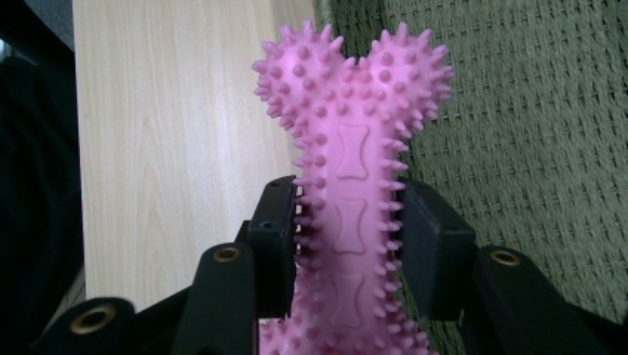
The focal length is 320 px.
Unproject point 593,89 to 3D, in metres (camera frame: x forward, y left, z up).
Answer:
(0.252, -0.221, 0.069)

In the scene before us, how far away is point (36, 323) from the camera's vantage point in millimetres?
352

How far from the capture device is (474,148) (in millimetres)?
256

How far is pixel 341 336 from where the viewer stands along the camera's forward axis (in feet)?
0.246

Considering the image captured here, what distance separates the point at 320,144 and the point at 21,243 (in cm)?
41.7

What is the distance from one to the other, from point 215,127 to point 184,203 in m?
0.072

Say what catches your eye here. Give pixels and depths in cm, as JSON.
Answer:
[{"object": "pink spiky bone-shaped toy", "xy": [348, 148], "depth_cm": 7.9}]

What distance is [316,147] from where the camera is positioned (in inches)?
3.20

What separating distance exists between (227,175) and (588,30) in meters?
0.321

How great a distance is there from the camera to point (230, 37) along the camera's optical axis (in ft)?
0.991

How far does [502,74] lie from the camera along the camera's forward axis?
0.262 metres

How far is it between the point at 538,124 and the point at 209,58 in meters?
0.288

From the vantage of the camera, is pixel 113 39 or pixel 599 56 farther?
pixel 113 39

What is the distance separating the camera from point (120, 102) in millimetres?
306

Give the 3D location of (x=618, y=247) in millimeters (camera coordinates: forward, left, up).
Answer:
(234, -223, -52)

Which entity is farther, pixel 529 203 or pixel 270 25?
pixel 270 25

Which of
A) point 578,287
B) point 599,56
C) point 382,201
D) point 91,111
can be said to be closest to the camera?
point 382,201

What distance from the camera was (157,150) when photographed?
0.964 ft
